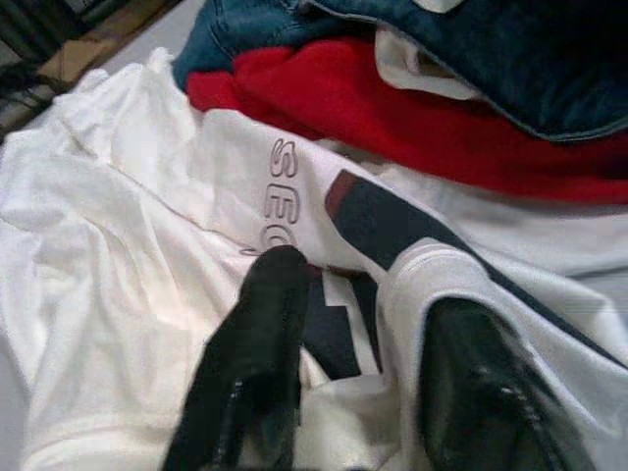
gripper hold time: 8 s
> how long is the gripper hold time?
The gripper hold time is 8 s.
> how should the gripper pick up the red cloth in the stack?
Move whatever is lying on top of it first, then pinch a fold of it and lift slowly so the pile doesn't get dragged along.
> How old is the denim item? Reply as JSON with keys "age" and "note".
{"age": null, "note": "can't tell its age from the photo"}
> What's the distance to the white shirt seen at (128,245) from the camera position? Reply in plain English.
The z-distance from the camera to the white shirt seen at (128,245) is 0.214 m.
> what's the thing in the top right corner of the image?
It's a folded piece of dark blue denim clothing.
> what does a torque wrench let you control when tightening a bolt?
The tightening torque
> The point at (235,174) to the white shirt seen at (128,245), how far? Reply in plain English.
The point at (235,174) and the white shirt seen at (128,245) are 0.074 m apart.
